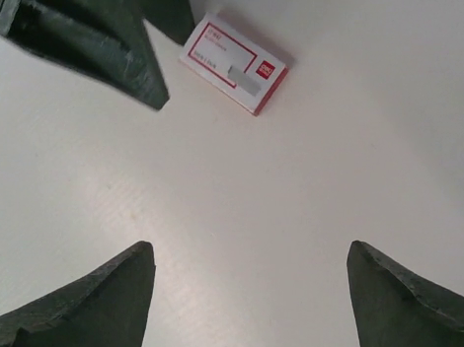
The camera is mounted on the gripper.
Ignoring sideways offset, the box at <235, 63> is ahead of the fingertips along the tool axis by 0.177 m.
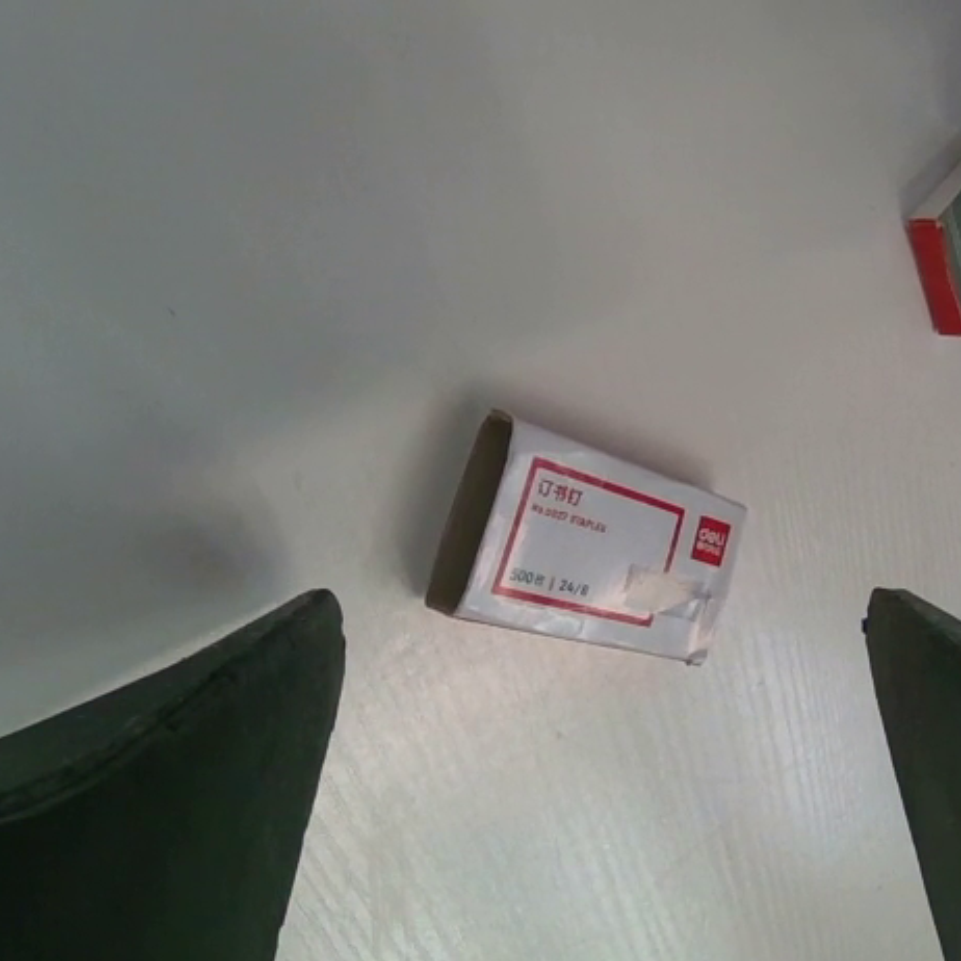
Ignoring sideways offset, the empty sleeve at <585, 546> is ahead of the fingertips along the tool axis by 0.027 m.
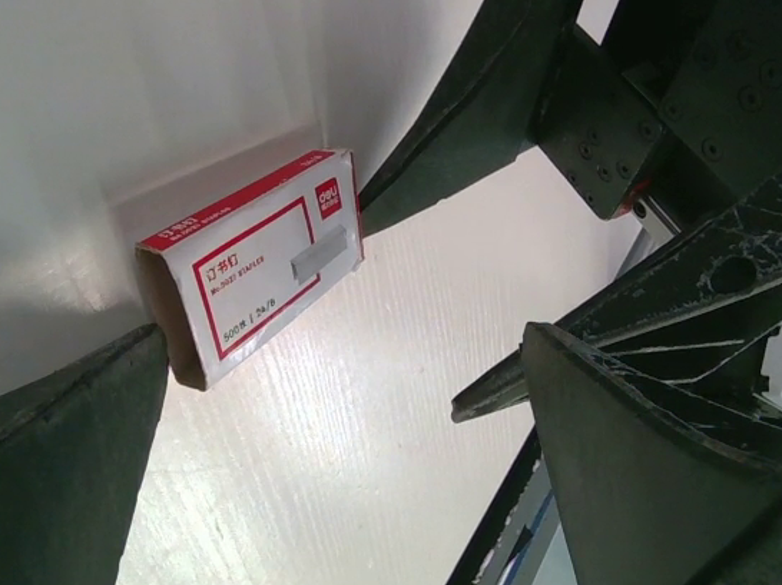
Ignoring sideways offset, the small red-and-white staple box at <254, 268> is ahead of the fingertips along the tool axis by 0.019 m.
